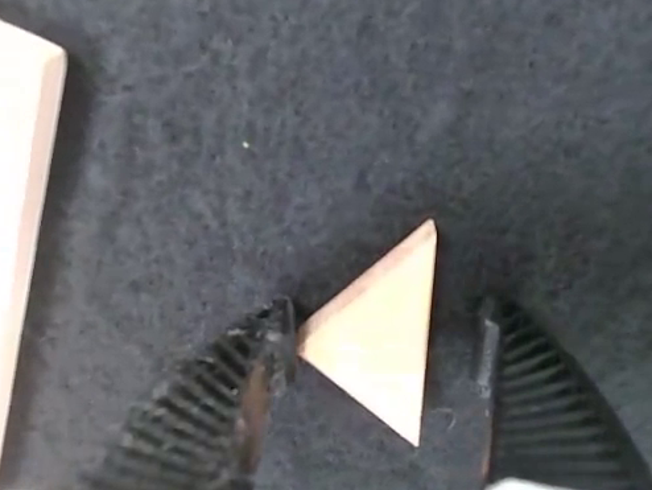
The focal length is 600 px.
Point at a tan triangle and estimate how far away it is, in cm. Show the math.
Position in the image: (364, 340)
Edges: (306, 323), (427, 333)
Apparent size = √((427 − 306)² + (333 − 323)²) = 121 px
Physical size ≈ 2.3 cm
Depth = focal length × physical size / apparent size = 600 × 2.3 / 121 = 11.4 cm
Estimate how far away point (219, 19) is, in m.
0.09
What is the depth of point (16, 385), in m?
0.13
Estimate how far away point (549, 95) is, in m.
0.10
